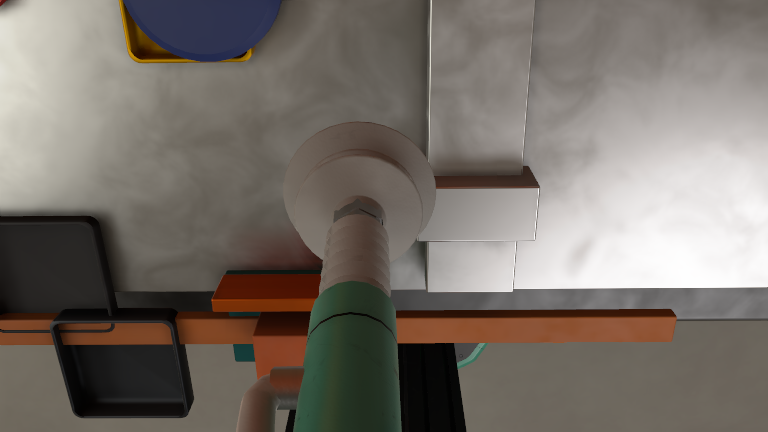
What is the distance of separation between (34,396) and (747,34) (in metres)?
1.832

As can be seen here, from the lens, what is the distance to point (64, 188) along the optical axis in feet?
1.925

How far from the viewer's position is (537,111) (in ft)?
1.808

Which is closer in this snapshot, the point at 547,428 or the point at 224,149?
the point at 224,149

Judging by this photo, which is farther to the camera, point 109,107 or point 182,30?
point 109,107

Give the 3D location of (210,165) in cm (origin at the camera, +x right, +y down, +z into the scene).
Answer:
(-15.4, -4.5, 57.5)

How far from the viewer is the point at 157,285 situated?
2.059 ft

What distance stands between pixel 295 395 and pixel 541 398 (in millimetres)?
1712

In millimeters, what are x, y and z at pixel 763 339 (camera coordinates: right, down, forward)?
(951, 310, 1621)

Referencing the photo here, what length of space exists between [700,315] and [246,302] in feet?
1.653

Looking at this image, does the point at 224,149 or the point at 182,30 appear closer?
the point at 182,30

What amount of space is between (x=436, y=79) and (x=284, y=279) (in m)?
0.229

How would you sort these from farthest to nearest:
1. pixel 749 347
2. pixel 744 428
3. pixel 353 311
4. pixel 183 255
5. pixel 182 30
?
pixel 744 428, pixel 749 347, pixel 183 255, pixel 182 30, pixel 353 311

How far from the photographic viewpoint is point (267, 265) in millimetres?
617

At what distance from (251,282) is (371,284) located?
0.473m

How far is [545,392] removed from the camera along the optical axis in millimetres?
1699

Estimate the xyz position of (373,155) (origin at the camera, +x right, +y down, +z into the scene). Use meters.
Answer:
(-0.003, -0.016, 0.176)

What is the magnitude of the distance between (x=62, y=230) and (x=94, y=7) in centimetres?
20.8

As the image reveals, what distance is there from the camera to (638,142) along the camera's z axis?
0.561 meters

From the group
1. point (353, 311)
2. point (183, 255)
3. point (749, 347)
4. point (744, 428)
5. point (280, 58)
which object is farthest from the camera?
point (744, 428)

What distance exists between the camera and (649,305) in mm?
722

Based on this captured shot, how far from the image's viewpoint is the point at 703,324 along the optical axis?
160.5 centimetres

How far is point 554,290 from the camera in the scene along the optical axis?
28.19 inches
